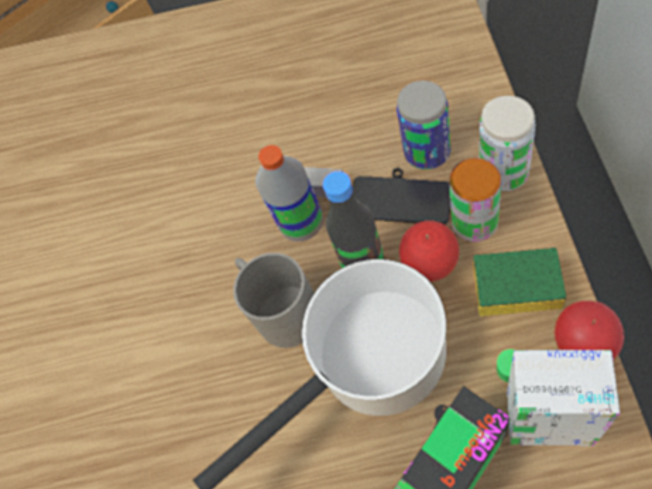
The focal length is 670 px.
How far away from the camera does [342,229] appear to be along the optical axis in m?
0.794

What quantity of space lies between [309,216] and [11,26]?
5.031 feet

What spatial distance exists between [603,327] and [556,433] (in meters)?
0.135

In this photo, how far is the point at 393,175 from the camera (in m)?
0.996

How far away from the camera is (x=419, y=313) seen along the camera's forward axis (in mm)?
895

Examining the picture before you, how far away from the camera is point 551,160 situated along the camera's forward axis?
1.655 metres

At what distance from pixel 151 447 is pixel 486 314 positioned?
0.453 meters

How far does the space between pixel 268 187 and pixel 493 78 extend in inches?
17.07

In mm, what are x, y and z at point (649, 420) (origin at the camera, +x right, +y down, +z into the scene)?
(665, 362, 1348)

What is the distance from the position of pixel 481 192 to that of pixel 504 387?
244mm

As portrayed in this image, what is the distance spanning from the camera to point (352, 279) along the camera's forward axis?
0.870 m

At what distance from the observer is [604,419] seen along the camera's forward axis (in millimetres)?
661

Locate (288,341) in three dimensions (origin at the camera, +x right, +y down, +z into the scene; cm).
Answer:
(-4.6, 12.3, 89.2)

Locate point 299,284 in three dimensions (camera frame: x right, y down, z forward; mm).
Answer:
(-34, 54, 933)

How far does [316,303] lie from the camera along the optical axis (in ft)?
2.774

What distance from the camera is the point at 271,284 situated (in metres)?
0.929

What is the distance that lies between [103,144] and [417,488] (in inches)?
29.30

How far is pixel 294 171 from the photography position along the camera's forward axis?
2.847ft
